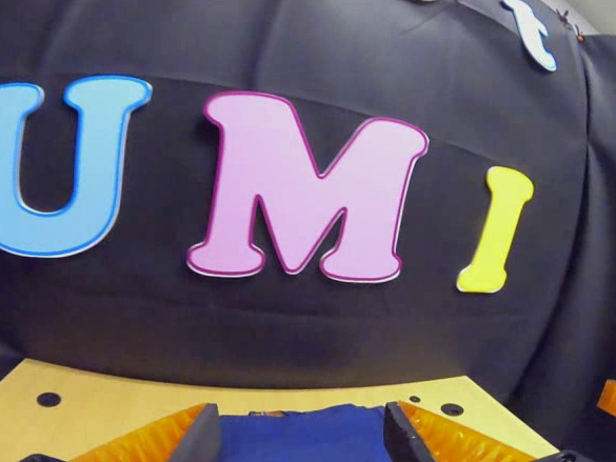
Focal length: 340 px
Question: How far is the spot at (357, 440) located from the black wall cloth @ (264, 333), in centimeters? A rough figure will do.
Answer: About 28 cm.

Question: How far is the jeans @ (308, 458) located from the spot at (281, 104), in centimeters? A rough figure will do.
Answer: About 62 cm.

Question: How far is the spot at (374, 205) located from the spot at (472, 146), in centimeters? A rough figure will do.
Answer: About 23 cm.

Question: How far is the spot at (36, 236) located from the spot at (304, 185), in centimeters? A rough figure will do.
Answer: About 42 cm.

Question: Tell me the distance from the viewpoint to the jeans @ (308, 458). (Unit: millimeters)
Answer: About 436 mm.

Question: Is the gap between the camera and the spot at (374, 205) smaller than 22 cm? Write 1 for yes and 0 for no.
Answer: 0

